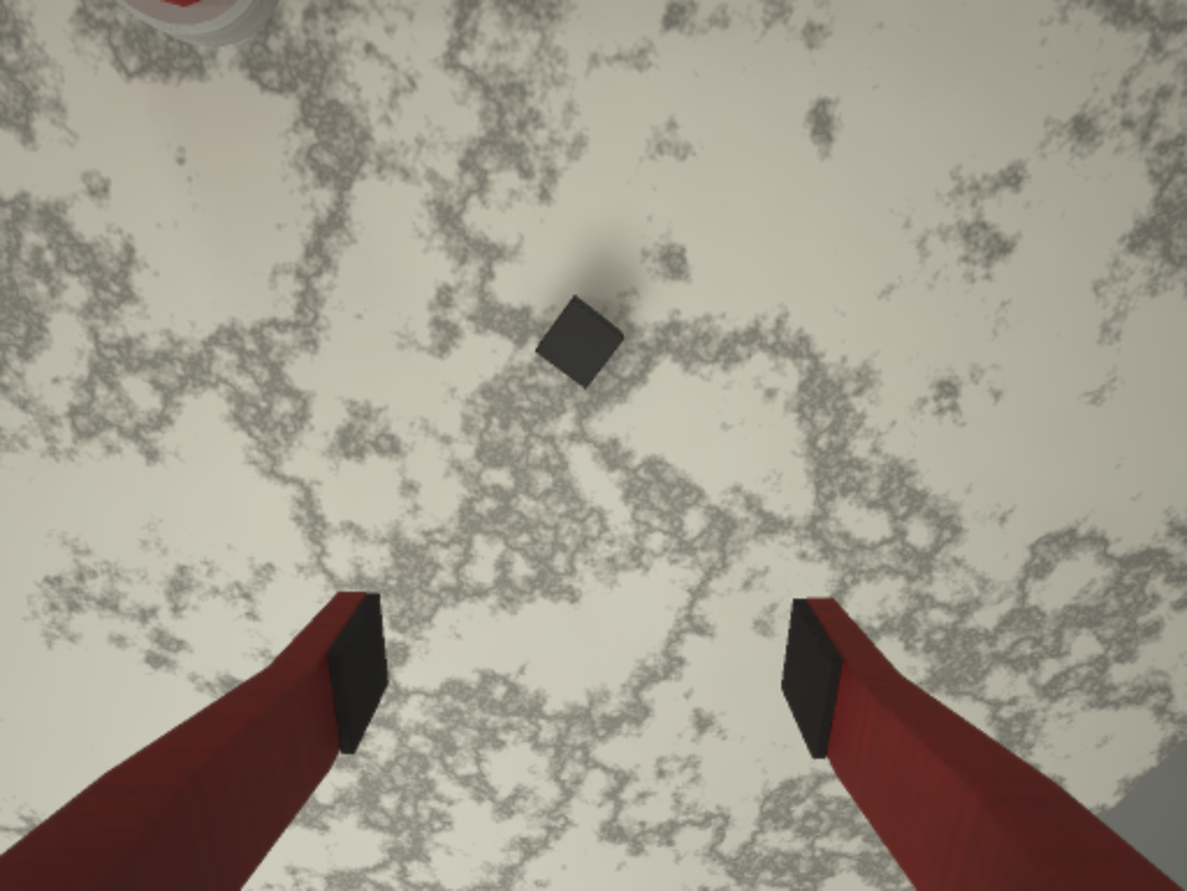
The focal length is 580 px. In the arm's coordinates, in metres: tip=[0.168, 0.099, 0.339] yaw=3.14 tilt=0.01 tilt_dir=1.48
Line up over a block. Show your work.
Block: at (580, 342)
Spot straight below the gripper: (590, 376)
Gap right in the picture ≈ -0.005 m
Gap up in the picture ≈ 0.026 m
Picture right, in the arm's axes = (cos(yaw), sin(yaw)) = (cos(3.14), sin(3.14)) = (-1.000, 0.002)
Picture up, in the arm's axes = (-sin(yaw), cos(yaw)) = (-0.002, -1.000)
Move = gap right × picture right + gap up × picture up = -0.005 × (-1.000, 0.002) + 0.026 × (-0.002, -1.000) = (0.005, -0.026) m
Goal = tip + move = (0.168, 0.099) + (0.005, -0.026) = (0.173, 0.073) m
Distance to move = √(0.005² + (-0.026)²) = 0.026 m
Lined up before moving (within 0.02 m)? 0.026 ≥ 0.02, so no
